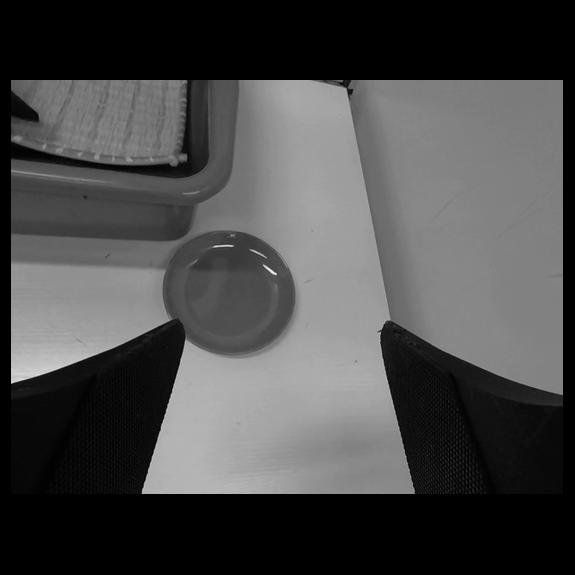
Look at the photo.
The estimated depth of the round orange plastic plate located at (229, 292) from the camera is 39.8 centimeters.
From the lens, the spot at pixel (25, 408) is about 6.3 centimeters away.
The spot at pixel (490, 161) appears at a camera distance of 34.4 centimeters.
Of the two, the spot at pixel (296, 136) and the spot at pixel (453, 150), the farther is the spot at pixel (296, 136).
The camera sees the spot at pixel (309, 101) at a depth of 55.3 centimeters.
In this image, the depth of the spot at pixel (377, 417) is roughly 40.1 centimeters.
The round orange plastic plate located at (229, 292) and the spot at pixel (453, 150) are 31.0 centimeters apart.
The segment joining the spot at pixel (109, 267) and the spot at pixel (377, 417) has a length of 35.1 centimeters.
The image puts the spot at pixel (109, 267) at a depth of 36.8 centimeters.
